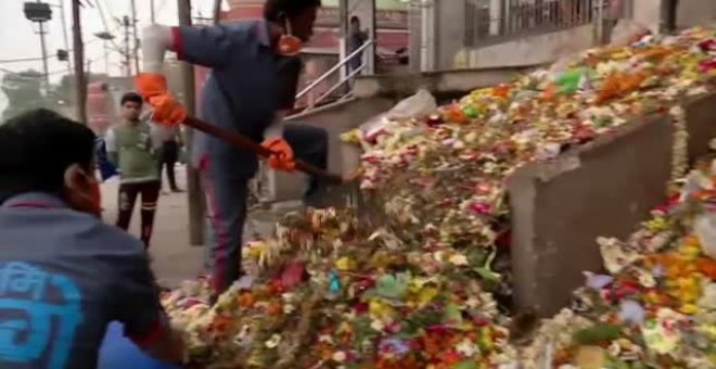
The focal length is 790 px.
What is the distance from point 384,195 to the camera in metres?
4.09

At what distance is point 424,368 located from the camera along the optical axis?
3002 millimetres

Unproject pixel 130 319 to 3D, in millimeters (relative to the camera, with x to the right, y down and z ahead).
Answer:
(-575, 342, 1990)

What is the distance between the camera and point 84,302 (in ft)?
5.74

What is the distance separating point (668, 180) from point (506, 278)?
85 centimetres

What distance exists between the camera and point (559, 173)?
3.05m

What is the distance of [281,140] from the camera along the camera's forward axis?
388 cm

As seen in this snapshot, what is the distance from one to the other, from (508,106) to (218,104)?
1.96 meters

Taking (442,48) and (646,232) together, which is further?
(442,48)

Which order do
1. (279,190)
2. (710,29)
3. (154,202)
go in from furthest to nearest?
(279,190)
(154,202)
(710,29)

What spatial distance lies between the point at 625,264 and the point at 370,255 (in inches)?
43.1

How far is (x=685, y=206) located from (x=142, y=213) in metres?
4.42

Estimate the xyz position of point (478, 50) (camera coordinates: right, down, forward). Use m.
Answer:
(1.73, -1.91, 11.23)

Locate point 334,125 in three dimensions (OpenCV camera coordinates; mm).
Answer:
(-231, -586, 7801)

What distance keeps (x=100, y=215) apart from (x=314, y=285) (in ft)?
5.09

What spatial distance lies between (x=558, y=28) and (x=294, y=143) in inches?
213

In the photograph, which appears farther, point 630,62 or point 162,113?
point 630,62

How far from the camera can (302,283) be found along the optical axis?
11.9 feet

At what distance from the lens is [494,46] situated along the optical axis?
34.6 ft

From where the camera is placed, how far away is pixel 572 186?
3.09 m

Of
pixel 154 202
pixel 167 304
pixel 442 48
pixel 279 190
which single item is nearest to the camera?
pixel 167 304

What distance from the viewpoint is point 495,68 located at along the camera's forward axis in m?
6.32
